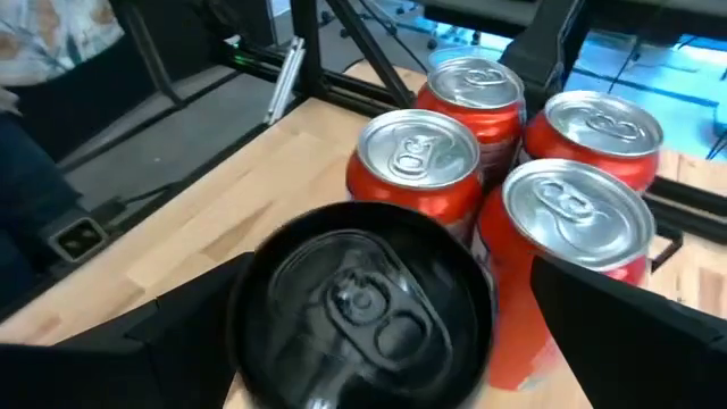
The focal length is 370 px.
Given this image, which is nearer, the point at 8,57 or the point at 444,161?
the point at 444,161

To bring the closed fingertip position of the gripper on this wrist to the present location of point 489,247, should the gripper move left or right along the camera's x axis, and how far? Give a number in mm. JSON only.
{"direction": "right", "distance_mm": 36}

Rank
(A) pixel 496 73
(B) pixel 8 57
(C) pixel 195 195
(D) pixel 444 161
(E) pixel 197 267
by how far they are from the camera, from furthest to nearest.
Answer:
(B) pixel 8 57 > (C) pixel 195 195 > (E) pixel 197 267 > (A) pixel 496 73 > (D) pixel 444 161

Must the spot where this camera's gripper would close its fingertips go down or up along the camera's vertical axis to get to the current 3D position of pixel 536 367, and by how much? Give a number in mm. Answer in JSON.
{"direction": "down", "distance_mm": 58}

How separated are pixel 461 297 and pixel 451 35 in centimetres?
308.4

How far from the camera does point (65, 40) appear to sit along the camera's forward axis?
1655mm

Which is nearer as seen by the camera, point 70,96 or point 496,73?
point 496,73

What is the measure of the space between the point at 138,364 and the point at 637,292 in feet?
0.319

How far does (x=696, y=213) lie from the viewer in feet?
1.620

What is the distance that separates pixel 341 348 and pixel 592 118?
6.71 inches

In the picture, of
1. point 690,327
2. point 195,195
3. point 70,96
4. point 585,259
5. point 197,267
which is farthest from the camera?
point 70,96

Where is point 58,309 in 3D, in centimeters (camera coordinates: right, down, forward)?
(-33.9, 11.3, 39.6)

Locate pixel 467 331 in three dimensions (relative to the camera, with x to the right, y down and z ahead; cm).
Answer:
(2.1, 2.8, 8.1)

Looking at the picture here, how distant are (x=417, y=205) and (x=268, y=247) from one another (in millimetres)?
78

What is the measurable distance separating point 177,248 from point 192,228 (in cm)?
3.2

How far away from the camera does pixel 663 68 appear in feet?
8.517

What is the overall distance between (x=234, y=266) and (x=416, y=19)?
3266 millimetres

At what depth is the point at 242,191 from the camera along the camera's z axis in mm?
522

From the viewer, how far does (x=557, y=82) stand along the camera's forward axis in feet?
1.459

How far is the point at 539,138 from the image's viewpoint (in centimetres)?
18.1

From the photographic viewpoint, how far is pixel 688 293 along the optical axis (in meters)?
0.416

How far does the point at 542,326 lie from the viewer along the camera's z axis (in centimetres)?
14.3

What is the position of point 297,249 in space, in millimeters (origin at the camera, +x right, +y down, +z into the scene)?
(-17, 10, 87)

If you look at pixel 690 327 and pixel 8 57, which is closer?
pixel 690 327

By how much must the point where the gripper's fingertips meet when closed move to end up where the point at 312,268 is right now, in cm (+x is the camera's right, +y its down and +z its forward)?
(-2.4, -0.4, -2.4)

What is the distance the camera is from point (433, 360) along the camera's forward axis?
0.076m

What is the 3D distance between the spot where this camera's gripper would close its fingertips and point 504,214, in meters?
0.054
